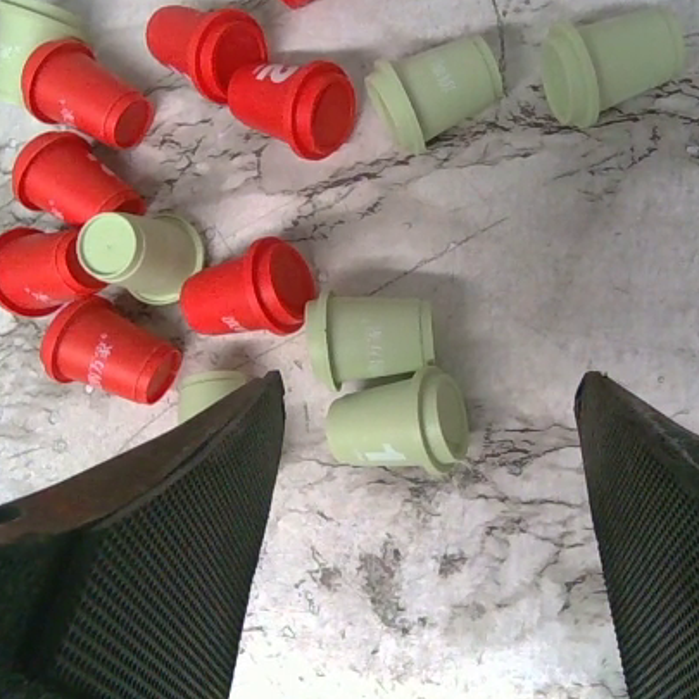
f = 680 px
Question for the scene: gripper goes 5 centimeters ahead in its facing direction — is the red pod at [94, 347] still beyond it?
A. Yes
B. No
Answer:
A.
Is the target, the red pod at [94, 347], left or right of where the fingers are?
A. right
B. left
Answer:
B.
